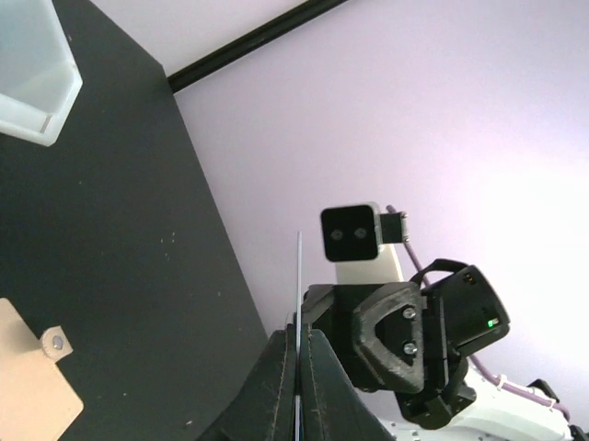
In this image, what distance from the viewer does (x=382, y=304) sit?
0.19 meters

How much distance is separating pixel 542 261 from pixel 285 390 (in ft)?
2.57

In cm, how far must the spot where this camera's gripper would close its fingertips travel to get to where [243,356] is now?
52.1

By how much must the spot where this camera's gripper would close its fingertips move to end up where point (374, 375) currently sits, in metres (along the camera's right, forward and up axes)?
(0.043, 0.105, -0.052)

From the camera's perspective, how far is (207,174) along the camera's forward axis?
0.84 meters

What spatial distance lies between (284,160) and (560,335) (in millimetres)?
647

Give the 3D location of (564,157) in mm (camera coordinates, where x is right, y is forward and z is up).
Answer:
(522, 691, 128)

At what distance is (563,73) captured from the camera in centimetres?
70.6

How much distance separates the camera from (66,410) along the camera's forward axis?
0.868ft

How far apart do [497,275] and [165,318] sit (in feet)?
2.02

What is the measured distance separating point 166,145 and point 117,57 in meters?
0.17

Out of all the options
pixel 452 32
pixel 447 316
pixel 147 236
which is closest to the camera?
pixel 447 316

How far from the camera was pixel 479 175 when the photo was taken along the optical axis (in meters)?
0.72

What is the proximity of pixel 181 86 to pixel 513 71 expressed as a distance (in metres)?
0.73

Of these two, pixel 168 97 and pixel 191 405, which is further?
pixel 168 97

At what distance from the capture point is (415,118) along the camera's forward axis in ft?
2.49

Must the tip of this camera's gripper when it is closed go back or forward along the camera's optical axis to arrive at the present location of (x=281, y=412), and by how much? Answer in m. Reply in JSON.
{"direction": "back", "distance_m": 0.039}

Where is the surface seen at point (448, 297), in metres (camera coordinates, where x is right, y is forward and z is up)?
(0.127, 0.299, -0.062)

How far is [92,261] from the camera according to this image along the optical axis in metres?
0.36

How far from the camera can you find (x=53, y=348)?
0.25m

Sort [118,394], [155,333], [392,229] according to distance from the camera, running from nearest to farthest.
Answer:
[392,229]
[118,394]
[155,333]

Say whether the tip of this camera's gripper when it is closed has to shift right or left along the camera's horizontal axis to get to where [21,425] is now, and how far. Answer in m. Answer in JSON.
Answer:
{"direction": "left", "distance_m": 0.178}

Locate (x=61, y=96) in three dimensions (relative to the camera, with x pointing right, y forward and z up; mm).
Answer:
(-212, 323, 115)

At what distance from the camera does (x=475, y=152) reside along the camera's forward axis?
727 millimetres

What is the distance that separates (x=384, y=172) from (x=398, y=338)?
58.9 centimetres

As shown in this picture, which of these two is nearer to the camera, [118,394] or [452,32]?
[118,394]
